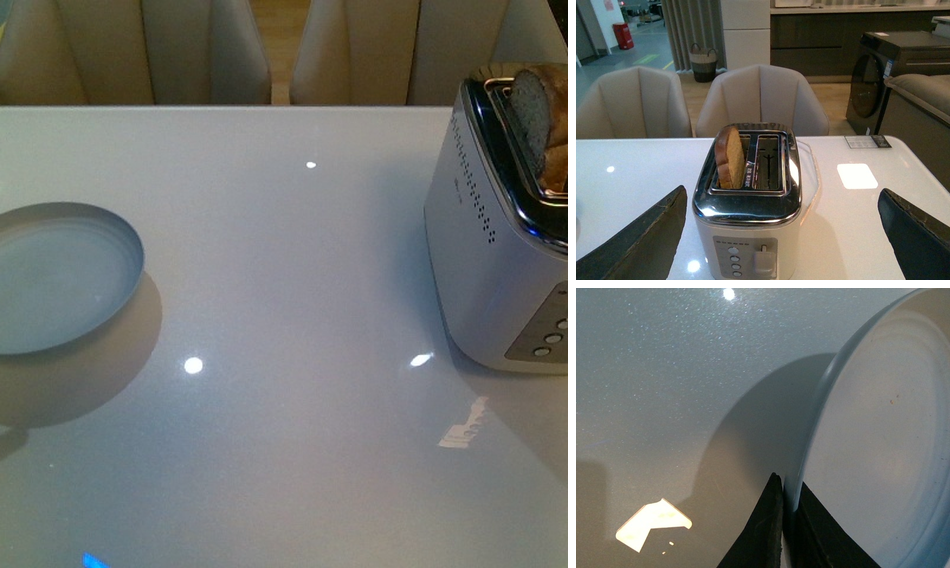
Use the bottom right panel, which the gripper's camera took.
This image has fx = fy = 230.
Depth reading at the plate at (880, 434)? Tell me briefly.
The camera is separated from the plate at (880, 434) by 5.6 in.
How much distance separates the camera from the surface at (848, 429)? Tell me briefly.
The camera sees the surface at (848, 429) at a depth of 4.9 in.
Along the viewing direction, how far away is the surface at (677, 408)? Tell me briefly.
Seen from the camera, the surface at (677, 408) lies at a depth of 4.9 in.
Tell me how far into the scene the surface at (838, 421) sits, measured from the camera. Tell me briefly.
From the lens, the surface at (838, 421) is about 4.7 in away.
